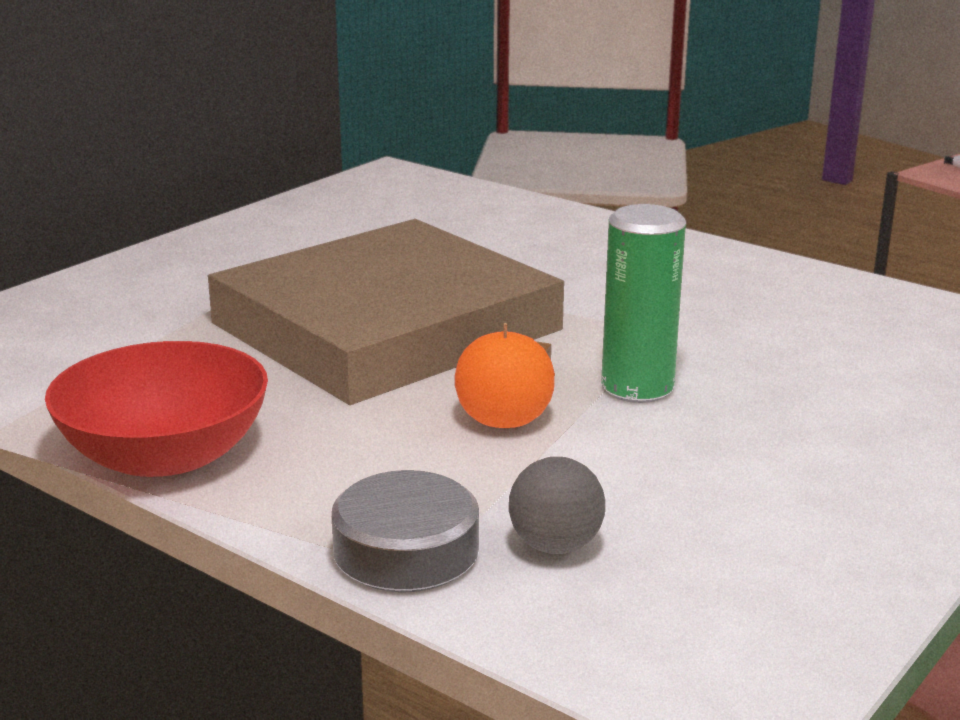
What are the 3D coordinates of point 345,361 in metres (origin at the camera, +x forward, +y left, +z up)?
(0.977, 0.094, -0.001)

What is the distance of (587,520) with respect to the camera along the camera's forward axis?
31.17 inches

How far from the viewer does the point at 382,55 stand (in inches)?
147.34

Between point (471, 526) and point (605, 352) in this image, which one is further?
point (605, 352)

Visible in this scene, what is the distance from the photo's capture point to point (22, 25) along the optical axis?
1.220 meters

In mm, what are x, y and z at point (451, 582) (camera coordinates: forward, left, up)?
(792, 16, -127)

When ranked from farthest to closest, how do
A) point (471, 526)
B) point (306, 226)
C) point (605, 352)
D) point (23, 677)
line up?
1. point (23, 677)
2. point (306, 226)
3. point (605, 352)
4. point (471, 526)

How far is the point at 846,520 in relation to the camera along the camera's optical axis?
85.4 centimetres

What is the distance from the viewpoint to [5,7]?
47.33 inches

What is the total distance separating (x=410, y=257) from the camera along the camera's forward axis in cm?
113.7

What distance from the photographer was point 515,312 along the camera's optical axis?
3.508 feet

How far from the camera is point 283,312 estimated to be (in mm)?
1033

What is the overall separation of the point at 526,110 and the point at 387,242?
3.034 metres

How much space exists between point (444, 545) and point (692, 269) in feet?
1.764

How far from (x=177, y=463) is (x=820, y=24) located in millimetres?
4352

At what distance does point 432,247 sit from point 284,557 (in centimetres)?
40.9

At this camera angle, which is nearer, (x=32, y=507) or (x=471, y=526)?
(x=471, y=526)

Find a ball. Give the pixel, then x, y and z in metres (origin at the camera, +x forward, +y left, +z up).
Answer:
(557, 505), at (0.786, -0.044, -0.082)
